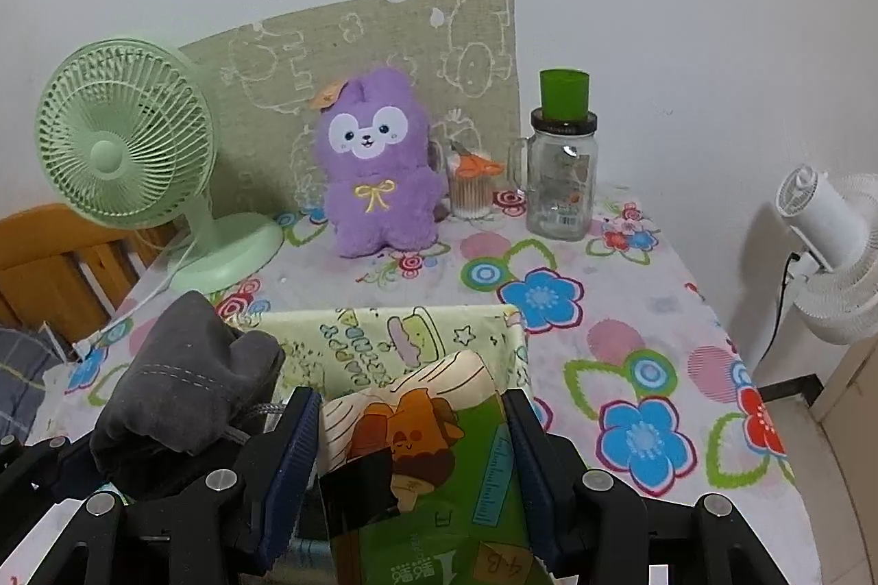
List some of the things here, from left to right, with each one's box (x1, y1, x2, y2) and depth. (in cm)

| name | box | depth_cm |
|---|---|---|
| green desk fan | [36, 39, 283, 293] | 30.5 |
| gray cloth pouch | [90, 292, 284, 499] | 10.3 |
| purple plush toy | [315, 67, 446, 258] | 44.2 |
| cotton swab container | [447, 152, 497, 219] | 50.0 |
| glass jar | [508, 108, 598, 241] | 41.0 |
| green plastic cup | [540, 69, 590, 122] | 36.4 |

